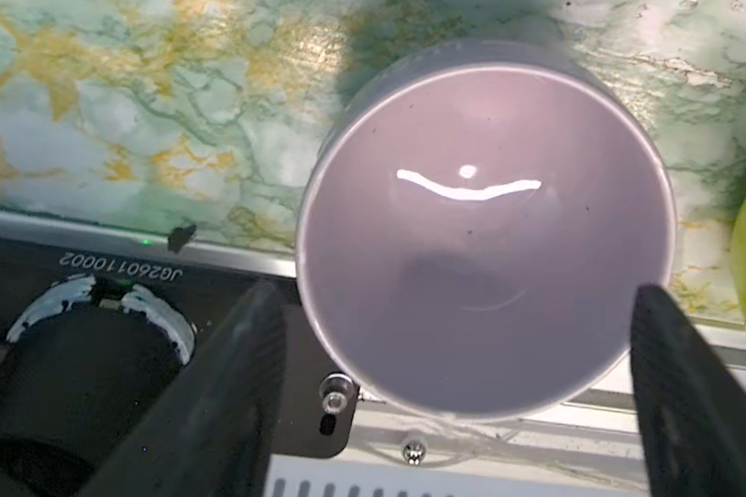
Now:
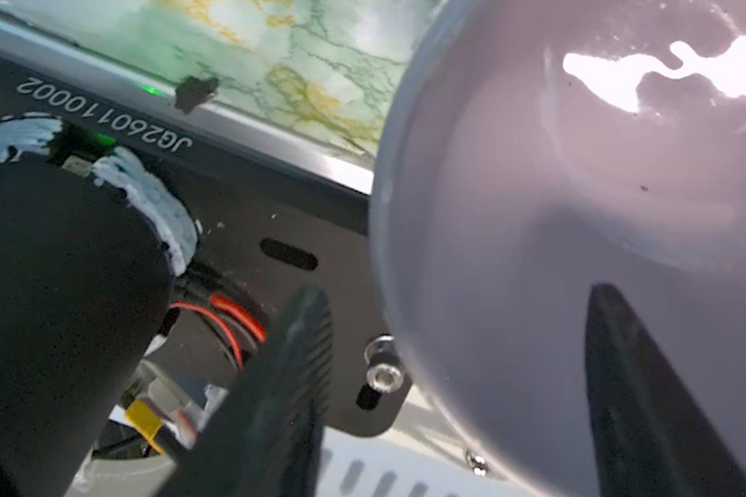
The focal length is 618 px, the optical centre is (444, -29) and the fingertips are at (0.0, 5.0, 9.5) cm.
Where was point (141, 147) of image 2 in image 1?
[149, 282]
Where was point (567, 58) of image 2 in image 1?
[401, 171]
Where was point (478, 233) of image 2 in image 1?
[369, 277]
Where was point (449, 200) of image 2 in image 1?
[344, 263]
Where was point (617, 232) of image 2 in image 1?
[454, 261]
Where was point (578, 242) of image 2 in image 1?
[430, 274]
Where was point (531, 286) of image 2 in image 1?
[409, 303]
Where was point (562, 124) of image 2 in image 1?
[406, 208]
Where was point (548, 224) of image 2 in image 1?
[411, 267]
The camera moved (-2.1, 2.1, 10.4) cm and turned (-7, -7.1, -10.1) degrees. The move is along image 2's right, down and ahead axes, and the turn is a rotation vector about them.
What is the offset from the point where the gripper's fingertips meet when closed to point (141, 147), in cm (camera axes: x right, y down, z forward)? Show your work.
Match in image 1: (149, 282)
Lens distortion: small
With the camera's turn undone = (149, 282) rotated by (7, 7.1, 10.1) degrees = (211, 136)
Disparity in x = 211 − 141 = 70 px
Pixels from centre = 211 − 444 = -233 px
Depth = (focal length × move right − pixels from centre × move ahead) ÷ disparity = (618 × (-2.1) − (-233) × 10.4) ÷ 70 = (-1297.8 − (-2423.2)) ÷ 70 = 1125.4 ÷ 70 = 16.1 cm
Right of the camera ≈ -7.9 cm
Down from the camera ≈ 4.3 cm
Offset = (right, down, depth) − fingertips = (-7.9, 4.3, 16.1) − (0.0, 5.0, 9.5) = (-7.9, -0.7, 6.6) cm
Between the fingers? no
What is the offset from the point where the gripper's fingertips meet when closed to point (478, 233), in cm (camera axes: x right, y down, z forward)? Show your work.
Match in image 1: (369, 277)
Lens distortion: small
With the camera's turn undone = (369, 277) rotated by (7, 7.1, 10.1) degrees = (405, 175)
Disparity in x = 405 − 478 = -73 px
Pixels from centre = 405 − 444 = -39 px
Depth = (focal length × move right − pixels from centre × move ahead) ÷ disparity = (618 × (-2.1) − (-39) × 10.4) ÷ (-73) = (-1297.8 − (-405.6)) ÷ (-73) = -892.2 ÷ (-73) = 12.2 cm
Right of the camera ≈ 0.7 cm
Down from the camera ≈ 4.9 cm
Offset = (right, down, depth) − fingertips = (0.7, 4.9, 12.2) − (0.0, 5.0, 9.5) = (0.7, -0.1, 2.7) cm
Between the fingers? no
